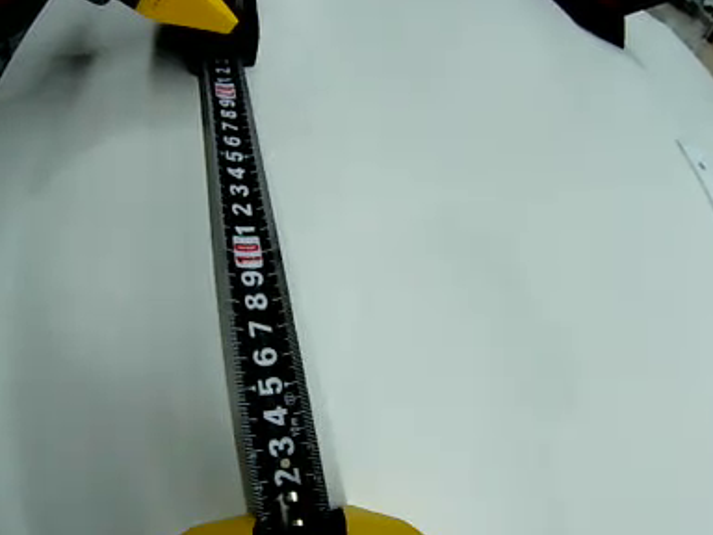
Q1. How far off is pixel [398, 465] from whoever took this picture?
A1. about 12.8 centimeters

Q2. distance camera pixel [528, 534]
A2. about 12.3 centimeters

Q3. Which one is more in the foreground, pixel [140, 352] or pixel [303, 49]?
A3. pixel [140, 352]

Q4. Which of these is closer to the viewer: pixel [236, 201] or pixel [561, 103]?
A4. pixel [236, 201]

